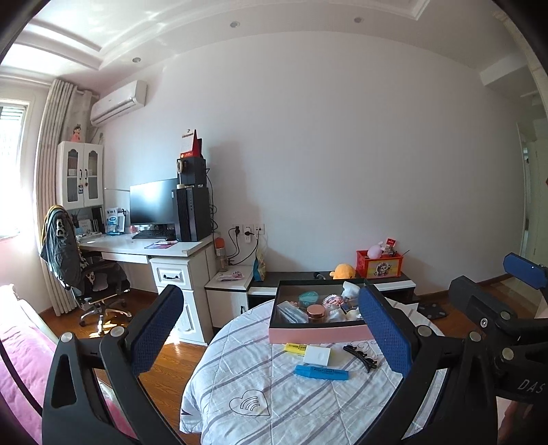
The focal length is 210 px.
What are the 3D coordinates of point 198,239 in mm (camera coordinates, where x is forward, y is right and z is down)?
(1374, -477, 97)

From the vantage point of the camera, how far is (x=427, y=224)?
144.1 centimetres

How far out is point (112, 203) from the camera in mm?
1816

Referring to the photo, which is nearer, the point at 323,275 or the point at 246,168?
the point at 323,275

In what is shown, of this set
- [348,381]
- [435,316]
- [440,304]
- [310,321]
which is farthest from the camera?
[440,304]

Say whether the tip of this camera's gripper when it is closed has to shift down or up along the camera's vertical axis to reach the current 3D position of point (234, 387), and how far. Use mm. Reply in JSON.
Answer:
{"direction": "down", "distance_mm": 253}

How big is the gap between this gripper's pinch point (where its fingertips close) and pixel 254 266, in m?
1.357

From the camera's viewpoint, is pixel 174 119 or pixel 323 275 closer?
pixel 323 275

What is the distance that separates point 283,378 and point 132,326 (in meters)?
0.354

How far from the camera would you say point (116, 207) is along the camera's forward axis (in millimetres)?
1811

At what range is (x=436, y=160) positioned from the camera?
135.2 centimetres

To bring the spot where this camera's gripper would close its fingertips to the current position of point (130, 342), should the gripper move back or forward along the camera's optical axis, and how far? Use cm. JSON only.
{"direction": "back", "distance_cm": 7.3}

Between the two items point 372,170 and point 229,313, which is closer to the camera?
point 229,313

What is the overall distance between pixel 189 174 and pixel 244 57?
1199 millimetres

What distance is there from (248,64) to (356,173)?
132.1 cm

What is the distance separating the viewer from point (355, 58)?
4.305 feet

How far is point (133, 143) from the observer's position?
1.682 meters

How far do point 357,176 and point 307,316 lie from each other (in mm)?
1333

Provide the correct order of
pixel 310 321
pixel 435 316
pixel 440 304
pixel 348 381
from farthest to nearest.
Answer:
pixel 440 304
pixel 435 316
pixel 310 321
pixel 348 381

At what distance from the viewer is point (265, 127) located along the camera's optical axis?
1.519 metres

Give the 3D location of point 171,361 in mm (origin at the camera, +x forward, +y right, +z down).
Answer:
(1072, -646, 907)

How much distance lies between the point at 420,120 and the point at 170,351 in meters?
2.721

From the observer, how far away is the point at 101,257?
129.5cm

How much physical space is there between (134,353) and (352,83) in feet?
6.398

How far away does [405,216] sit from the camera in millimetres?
1466

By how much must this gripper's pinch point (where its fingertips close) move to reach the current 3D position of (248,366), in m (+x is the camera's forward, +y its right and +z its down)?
(0.217, -0.040, 0.243)

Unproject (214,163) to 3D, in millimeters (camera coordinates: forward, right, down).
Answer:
(1604, -435, -492)
